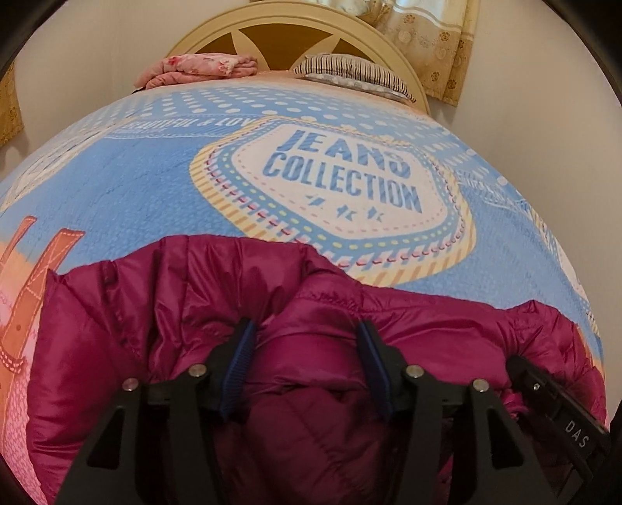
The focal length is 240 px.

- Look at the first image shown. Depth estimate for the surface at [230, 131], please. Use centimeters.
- about 28.0 cm
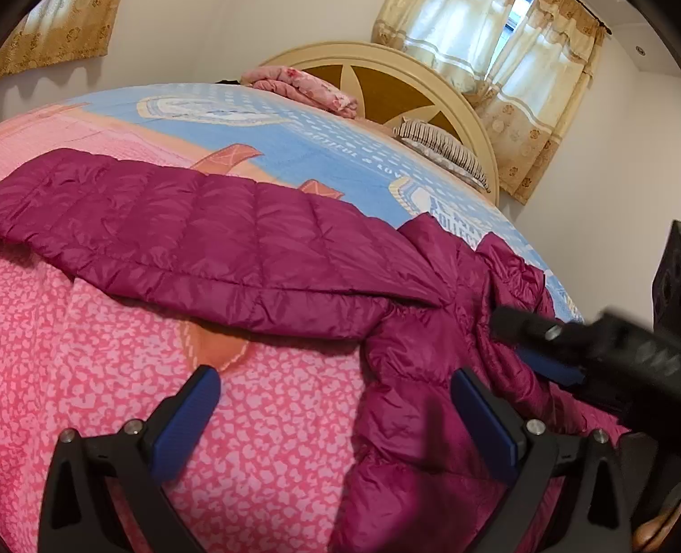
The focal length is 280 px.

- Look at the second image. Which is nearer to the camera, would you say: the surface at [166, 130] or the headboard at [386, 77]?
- the surface at [166, 130]
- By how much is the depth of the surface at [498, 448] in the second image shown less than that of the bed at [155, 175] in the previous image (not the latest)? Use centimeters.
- 13.2 cm
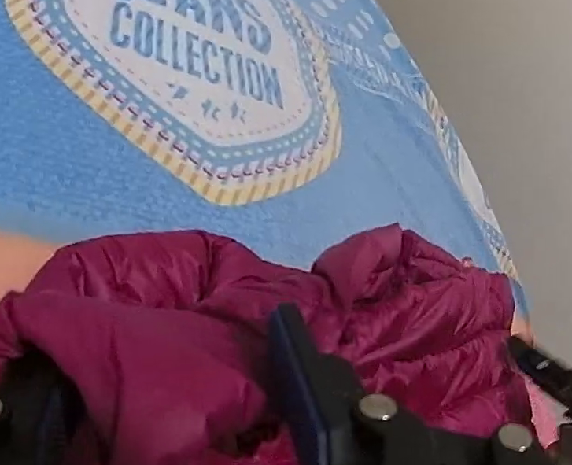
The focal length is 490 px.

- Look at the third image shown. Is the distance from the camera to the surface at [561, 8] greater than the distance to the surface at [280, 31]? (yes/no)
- yes
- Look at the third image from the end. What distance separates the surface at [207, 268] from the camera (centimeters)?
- about 10.7 cm
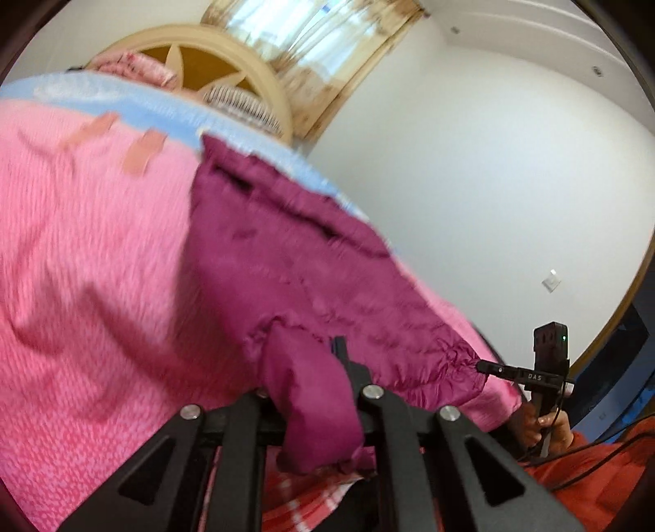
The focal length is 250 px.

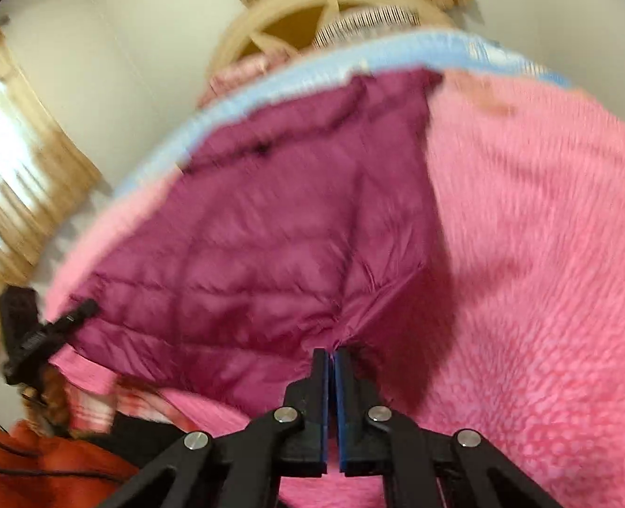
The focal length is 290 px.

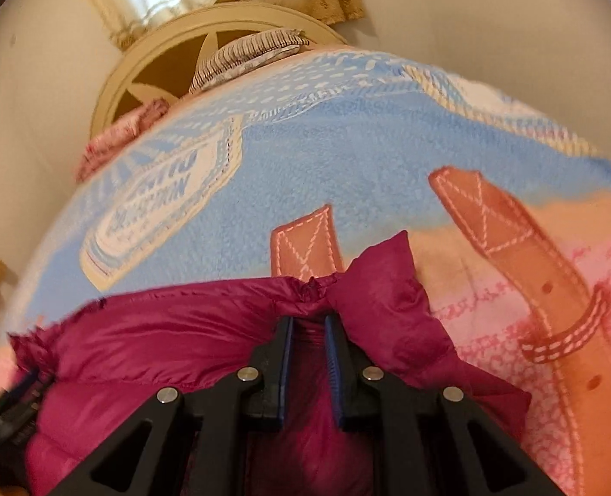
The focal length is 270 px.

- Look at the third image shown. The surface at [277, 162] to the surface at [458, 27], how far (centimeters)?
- about 151.9 cm
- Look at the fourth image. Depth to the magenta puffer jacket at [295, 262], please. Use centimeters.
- about 26.2 cm
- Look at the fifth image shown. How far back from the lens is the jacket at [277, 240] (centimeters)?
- about 21.8 cm
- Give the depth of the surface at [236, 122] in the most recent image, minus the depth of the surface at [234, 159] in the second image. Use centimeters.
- 11.9 cm
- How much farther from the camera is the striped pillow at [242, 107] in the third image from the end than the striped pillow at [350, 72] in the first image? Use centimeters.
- 41.6 cm
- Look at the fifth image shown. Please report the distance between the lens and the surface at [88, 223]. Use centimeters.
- about 152.7 cm
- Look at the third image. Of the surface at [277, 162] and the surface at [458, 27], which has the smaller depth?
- the surface at [277, 162]
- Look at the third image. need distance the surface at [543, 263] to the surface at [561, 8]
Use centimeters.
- about 80.3 cm
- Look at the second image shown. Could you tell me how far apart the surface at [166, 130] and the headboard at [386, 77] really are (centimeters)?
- about 153.1 cm
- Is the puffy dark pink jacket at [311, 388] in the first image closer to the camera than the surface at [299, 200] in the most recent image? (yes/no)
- yes
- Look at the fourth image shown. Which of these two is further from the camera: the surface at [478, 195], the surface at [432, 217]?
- the surface at [432, 217]
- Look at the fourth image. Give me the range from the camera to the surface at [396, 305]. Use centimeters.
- about 36.5 cm
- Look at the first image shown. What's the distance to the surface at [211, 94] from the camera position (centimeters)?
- about 48.0 cm
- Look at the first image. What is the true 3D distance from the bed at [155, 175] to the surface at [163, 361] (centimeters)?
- about 19.2 cm
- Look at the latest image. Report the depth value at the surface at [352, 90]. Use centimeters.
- about 32.1 cm
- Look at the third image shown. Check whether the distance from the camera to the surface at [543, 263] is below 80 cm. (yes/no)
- no
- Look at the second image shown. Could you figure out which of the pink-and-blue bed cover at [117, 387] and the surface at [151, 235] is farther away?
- the surface at [151, 235]
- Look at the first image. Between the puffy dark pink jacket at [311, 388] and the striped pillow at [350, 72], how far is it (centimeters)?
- about 125.4 cm
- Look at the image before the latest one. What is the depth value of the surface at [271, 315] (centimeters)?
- about 17.5 cm
